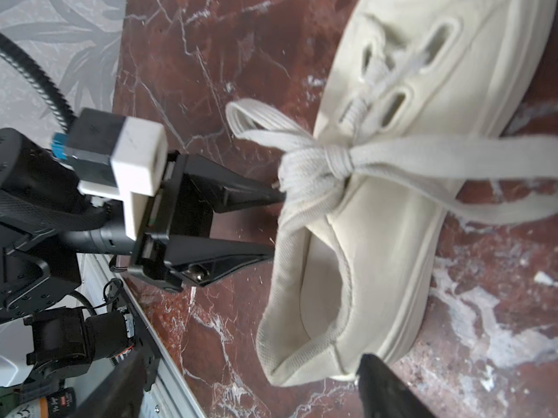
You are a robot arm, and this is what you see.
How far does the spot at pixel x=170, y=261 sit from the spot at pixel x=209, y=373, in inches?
~8.0 in
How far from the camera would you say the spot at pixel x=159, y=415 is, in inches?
~15.9 in
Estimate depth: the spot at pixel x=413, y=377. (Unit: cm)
~19.7 cm
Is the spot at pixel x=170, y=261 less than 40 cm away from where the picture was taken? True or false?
True
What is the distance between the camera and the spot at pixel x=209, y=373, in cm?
~33.8 cm
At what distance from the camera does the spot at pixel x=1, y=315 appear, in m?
~0.224 m
